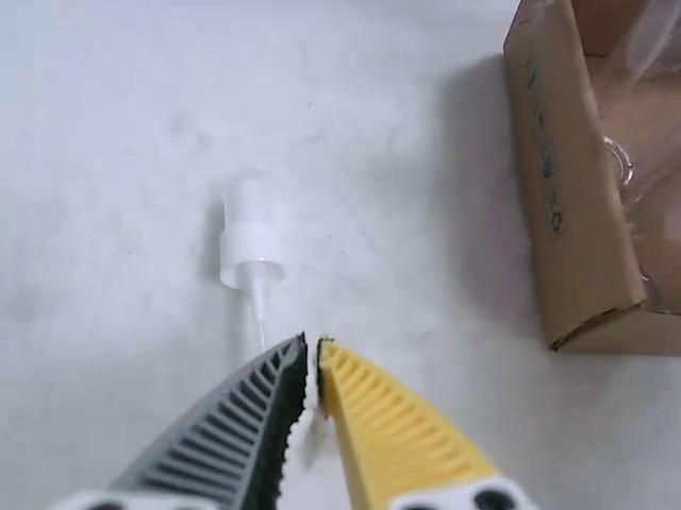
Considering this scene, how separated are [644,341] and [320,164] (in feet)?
0.436

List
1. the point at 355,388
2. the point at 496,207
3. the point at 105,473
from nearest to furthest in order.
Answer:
the point at 355,388 → the point at 105,473 → the point at 496,207

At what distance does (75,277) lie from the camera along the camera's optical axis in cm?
17.2

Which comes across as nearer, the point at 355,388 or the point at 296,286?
the point at 355,388

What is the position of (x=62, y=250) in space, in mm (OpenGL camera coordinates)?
(-102, 2, -176)

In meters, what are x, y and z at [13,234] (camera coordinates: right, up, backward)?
(-0.121, 0.008, -0.177)

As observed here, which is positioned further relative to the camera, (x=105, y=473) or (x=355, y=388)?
(x=105, y=473)

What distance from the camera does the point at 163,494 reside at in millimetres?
76

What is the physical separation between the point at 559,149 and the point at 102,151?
6.87 inches

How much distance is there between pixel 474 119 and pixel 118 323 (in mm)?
167

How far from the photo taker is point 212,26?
0.742 ft

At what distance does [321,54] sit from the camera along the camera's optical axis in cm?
22.3

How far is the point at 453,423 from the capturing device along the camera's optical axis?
161 mm

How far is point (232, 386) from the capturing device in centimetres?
10.4

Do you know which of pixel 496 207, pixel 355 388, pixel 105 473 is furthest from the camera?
pixel 496 207

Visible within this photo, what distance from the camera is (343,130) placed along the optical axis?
20.7cm

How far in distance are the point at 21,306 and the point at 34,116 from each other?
0.084 m

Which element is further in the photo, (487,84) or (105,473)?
(487,84)

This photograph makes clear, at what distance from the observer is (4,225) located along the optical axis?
0.178 metres

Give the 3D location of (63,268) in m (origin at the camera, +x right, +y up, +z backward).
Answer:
(-0.100, -0.004, -0.173)

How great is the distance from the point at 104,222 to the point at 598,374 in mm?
189

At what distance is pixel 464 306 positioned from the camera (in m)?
0.178

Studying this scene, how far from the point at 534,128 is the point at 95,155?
0.176 m
